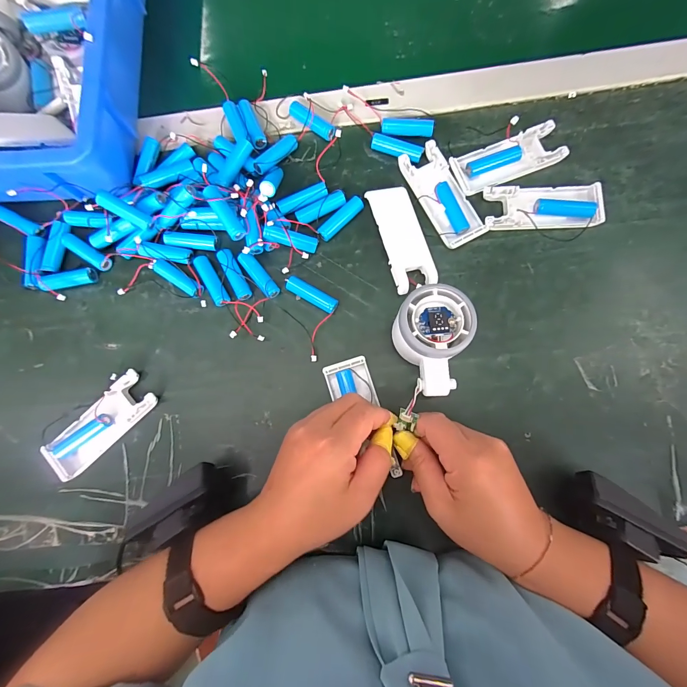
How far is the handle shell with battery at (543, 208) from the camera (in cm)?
31.0
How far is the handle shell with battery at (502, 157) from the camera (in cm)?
31.7
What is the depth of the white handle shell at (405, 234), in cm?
31.2
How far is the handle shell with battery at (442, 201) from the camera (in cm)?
31.5
